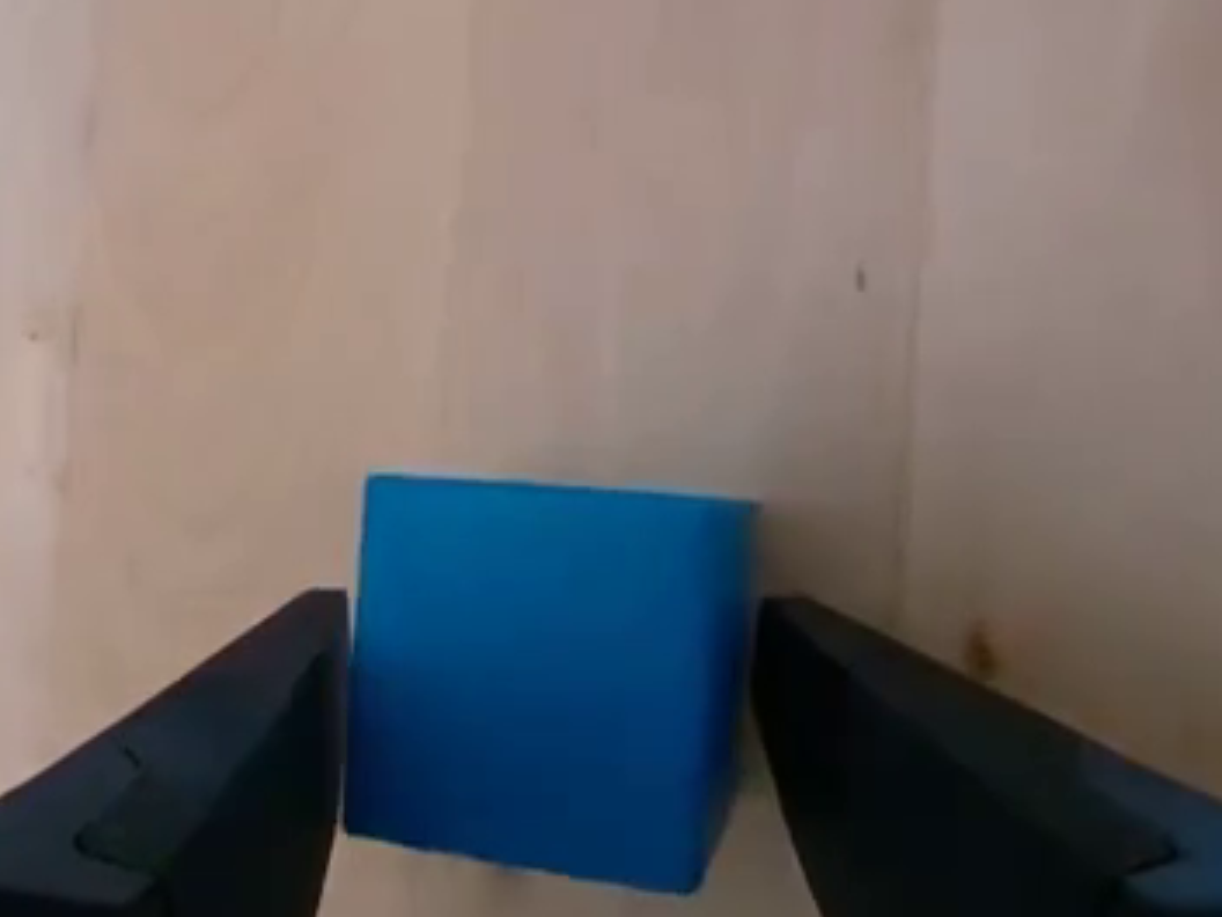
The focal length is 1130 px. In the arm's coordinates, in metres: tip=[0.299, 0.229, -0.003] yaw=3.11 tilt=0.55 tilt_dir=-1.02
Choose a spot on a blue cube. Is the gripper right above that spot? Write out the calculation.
Blue cube: pixel (553, 672)
Going straight down, the gripper lands at: (571, 653)
Gap right in the picture ≈ 0.004 m
Gap up in the picture ≈ -0.001 m
Picture right, in the arm's axes = (cos(yaw), sin(yaw)) = (cos(3.11), sin(3.11)) = (-1.000, 0.032)
Picture up, in the arm's axes = (-sin(yaw), cos(yaw)) = (-0.032, -1.000)
Move = gap right × picture right + gap up × picture up = 0.004 × (-1.000, 0.032) + (-0.001) × (-0.032, -1.000) = (-0.004, 0.001) m
New position = tip + move = (0.299, 0.229) + (-0.004, 0.001) = (0.295, 0.230) m
Length of the move = √((-0.004)² + 0.001²) = 0.004 m
Lined up (within 0.02 m)? 0.004 < 0.02, so yes
